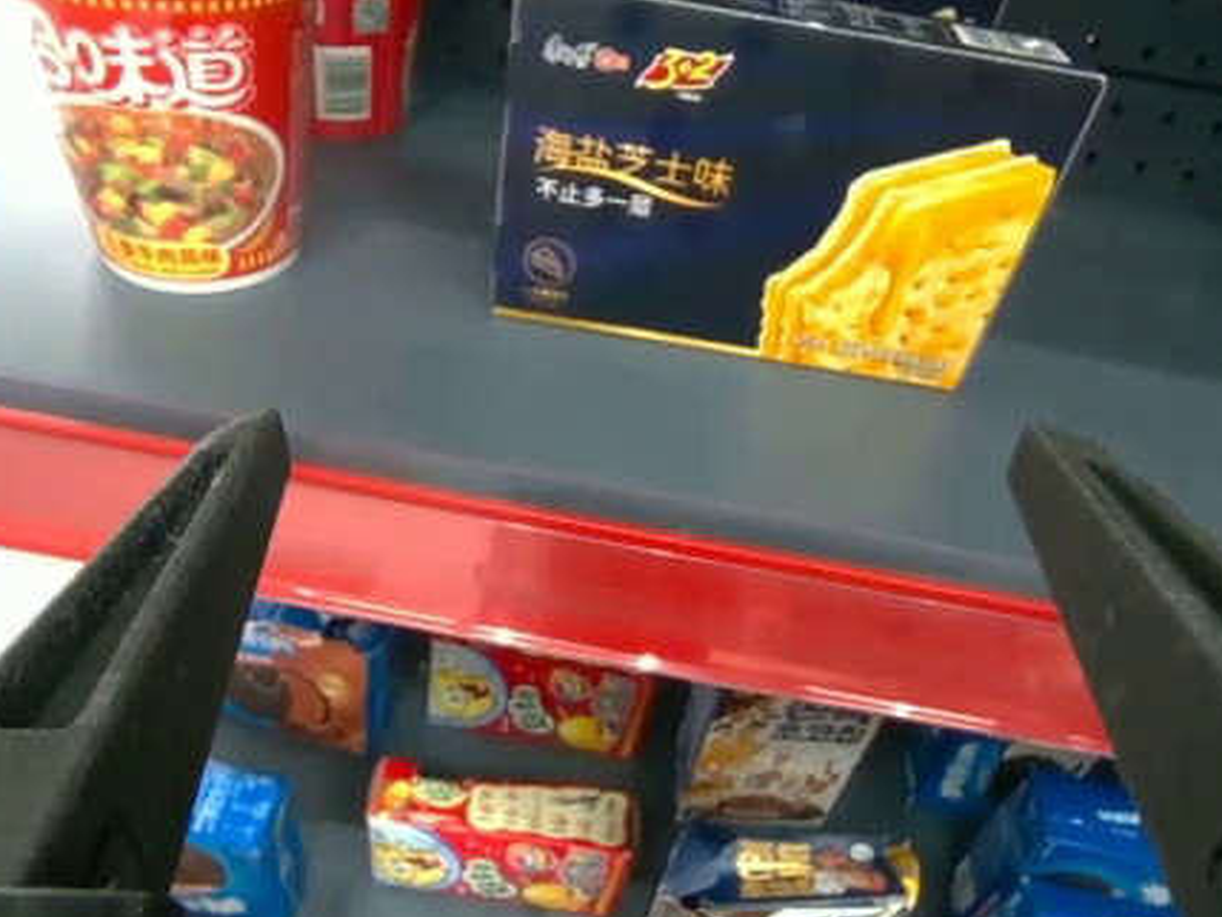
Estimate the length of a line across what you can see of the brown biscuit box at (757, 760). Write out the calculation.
Real size ~ 10.7 cm
Endpoints: (681, 749), (848, 773)
Size in pixels = sqrt((848 - 681)**2 + (773 - 749)**2) = 169 px
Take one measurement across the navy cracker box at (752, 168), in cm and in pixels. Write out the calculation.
Real size ~ 15.4 cm
Endpoints: (506, 128), (1038, 216)
Size in pixels = sqrt((1038 - 506)**2 + (216 - 128)**2) = 539 px
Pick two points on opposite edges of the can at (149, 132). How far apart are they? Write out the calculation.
Real size ~ 6.7 cm
Endpoints: (61, 132), (306, 132)
Size in pixels = 306 - 61 = 245 px
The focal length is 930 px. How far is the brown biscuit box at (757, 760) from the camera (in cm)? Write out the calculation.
Depth = focal length * real size / size in pixels = 930 * 10.7 / 169 = 58.9 cm
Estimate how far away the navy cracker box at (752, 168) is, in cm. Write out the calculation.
Depth = focal length * real size / size in pixels = 930 * 15.4 / 539 = 26.6 cm
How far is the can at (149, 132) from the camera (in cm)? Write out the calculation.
Depth = focal length * real size / size in pixels = 930 * 6.7 / 245 = 25.4 cm
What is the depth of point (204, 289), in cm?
29.0
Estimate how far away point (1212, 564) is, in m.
0.10
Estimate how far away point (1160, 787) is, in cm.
9.4
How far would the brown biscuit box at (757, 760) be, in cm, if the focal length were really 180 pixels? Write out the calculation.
Depth = focal length * real size / size in pixels = 180 * 10.7 / 169 = 11.4 cm
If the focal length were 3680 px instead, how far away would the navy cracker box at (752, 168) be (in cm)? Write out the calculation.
Depth = focal length * real size / size in pixels = 3680 * 15.4 / 539 = 105.1 cm
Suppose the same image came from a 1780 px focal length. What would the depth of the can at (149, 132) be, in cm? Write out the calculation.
Depth = focal length * real size / size in pixels = 1780 * 6.7 / 245 = 48.7 cm
